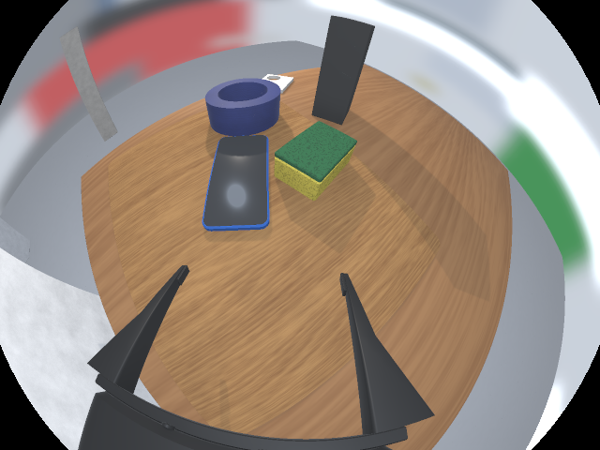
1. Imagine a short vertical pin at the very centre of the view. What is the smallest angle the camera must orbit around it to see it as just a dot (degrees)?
29°.
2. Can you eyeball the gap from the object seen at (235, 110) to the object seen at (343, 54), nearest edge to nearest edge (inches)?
2 inches.
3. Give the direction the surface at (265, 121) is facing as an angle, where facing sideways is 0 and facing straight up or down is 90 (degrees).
0°.
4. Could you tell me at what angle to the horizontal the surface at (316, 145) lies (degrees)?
0°.
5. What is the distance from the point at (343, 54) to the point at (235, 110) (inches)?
7 inches.
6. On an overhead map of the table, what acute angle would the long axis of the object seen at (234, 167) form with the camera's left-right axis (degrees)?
84°.
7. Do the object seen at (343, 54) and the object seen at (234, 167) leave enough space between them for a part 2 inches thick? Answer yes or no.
Yes.
